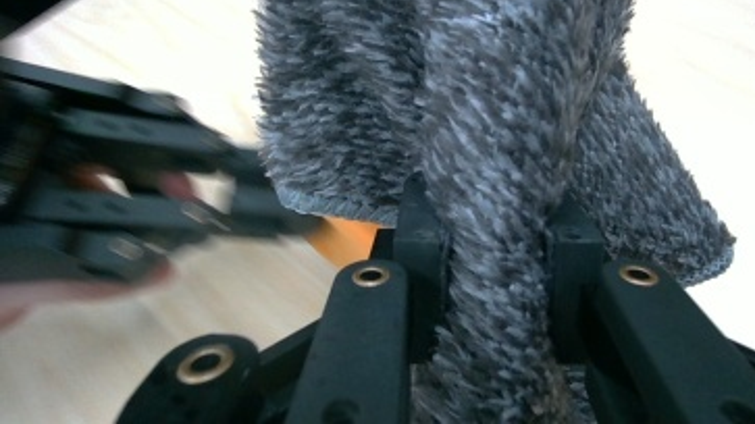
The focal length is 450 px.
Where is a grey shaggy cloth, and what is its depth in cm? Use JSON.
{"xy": [441, 30], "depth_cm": 7.6}
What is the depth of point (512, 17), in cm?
7.2
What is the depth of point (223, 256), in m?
0.267
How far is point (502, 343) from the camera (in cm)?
7.6
